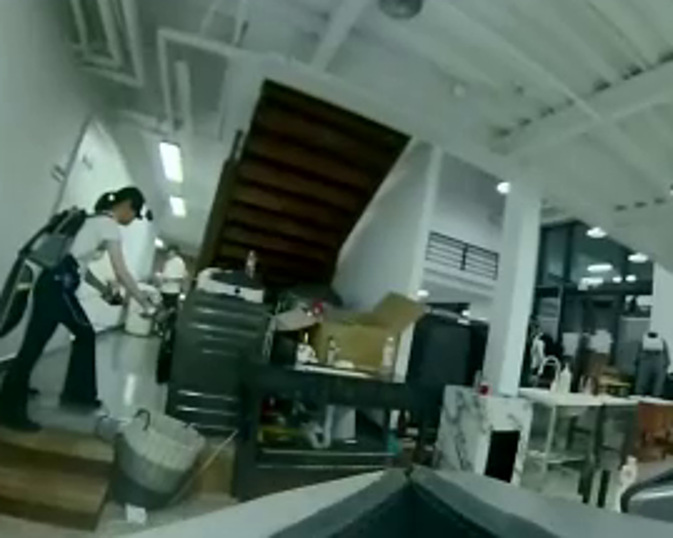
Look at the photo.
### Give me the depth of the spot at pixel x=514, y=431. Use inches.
86.2

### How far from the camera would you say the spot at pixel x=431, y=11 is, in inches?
73.6

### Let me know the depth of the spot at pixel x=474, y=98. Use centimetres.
253.0

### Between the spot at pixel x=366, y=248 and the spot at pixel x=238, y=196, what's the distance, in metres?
1.298

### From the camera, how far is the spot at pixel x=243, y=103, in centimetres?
290.8

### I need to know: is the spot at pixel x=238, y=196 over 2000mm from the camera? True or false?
True.

